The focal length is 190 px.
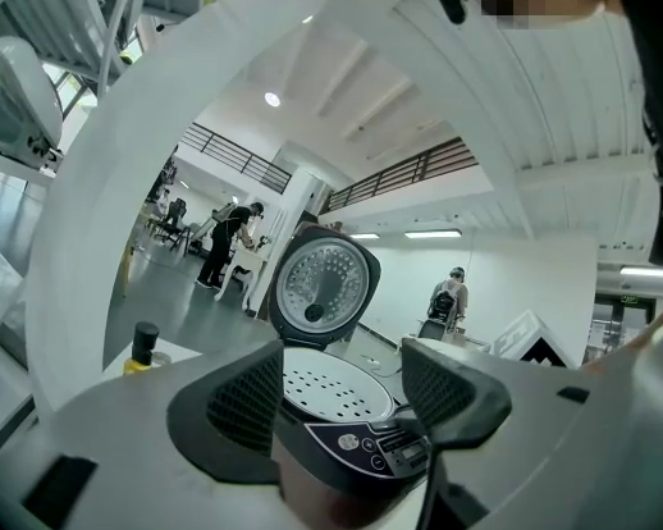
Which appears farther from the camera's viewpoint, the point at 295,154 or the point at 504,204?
the point at 295,154

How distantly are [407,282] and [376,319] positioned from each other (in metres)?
1.105

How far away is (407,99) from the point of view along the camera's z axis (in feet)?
13.348

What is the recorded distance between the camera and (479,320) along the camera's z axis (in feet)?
7.890

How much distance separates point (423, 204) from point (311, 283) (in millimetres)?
2775

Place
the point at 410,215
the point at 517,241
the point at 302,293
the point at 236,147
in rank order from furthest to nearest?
the point at 236,147, the point at 410,215, the point at 517,241, the point at 302,293

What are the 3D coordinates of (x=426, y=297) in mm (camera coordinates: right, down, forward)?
(1784, 638, 3375)

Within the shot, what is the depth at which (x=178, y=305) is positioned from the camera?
1768 mm

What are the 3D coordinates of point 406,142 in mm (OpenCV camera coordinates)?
(2513, -4140, 5499)

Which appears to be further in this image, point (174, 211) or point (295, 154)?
point (295, 154)

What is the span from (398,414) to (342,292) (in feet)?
1.026

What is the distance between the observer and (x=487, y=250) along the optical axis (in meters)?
2.637

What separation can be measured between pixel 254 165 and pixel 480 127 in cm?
665.7

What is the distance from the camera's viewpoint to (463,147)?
2347mm

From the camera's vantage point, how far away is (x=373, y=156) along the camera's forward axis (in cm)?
724.4

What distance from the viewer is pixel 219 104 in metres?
4.749

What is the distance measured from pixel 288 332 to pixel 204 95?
0.872m

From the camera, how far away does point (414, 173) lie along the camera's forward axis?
10.601ft

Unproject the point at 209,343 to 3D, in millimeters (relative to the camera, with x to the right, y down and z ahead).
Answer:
(-1023, 669, 1437)

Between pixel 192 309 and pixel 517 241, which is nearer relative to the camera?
pixel 192 309

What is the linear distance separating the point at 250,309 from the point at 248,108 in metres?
6.890

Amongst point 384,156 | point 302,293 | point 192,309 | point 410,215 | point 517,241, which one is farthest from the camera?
point 384,156

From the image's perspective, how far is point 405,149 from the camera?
5783mm
